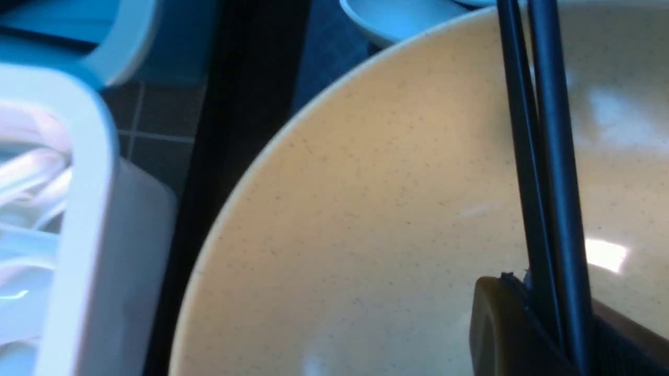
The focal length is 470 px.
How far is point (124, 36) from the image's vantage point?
0.158 m

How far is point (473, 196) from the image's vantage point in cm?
17.8

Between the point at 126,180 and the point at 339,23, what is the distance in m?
0.122

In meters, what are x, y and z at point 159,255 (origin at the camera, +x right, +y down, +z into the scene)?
(-0.085, 0.030, 0.228)

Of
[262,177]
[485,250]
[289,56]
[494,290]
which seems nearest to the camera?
[494,290]

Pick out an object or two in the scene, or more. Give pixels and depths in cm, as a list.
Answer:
- chopsticks (549, 157): 9.2 cm
- bowl (366, 209): 17.2 cm

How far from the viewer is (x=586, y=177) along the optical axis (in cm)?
16.9

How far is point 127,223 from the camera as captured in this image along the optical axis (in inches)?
7.62

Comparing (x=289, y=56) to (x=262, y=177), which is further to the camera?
(x=289, y=56)

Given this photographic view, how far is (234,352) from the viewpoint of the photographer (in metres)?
0.151

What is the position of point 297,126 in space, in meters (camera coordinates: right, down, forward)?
(-0.012, -0.021, 0.145)

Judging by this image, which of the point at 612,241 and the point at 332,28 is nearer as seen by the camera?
the point at 612,241

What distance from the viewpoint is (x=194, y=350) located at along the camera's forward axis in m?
0.141

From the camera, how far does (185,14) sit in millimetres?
214

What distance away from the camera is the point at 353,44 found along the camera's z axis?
0.743 feet

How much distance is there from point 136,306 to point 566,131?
0.195 metres

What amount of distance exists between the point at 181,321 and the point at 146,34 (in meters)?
0.094

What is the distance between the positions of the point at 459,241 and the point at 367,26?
94 millimetres
